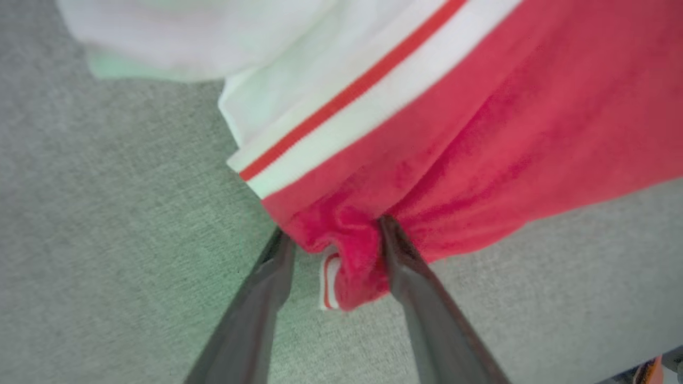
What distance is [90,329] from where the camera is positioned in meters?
0.098

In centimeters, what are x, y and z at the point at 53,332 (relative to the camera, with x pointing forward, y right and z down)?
(10.0, -11.9, 6.2)

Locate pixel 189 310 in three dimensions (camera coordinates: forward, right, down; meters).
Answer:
(0.094, -0.055, 0.047)

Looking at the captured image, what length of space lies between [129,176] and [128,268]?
34 millimetres

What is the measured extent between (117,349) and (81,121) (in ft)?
0.293

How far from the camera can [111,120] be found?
7.8 cm

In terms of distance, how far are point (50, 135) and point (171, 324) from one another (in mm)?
76

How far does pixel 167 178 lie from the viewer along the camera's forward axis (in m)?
0.082

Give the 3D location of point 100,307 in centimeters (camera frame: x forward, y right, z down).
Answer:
(9.5, -9.1, 4.7)

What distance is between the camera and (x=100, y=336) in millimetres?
99

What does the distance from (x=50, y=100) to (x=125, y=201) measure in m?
0.039

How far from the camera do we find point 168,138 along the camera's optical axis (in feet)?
0.262

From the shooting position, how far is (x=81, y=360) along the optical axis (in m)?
0.103

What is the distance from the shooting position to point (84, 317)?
97mm

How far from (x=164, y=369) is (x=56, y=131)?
97 mm

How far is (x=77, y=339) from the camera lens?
0.100 meters

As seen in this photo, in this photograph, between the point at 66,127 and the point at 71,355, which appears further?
the point at 71,355

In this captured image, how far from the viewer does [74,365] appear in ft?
0.344
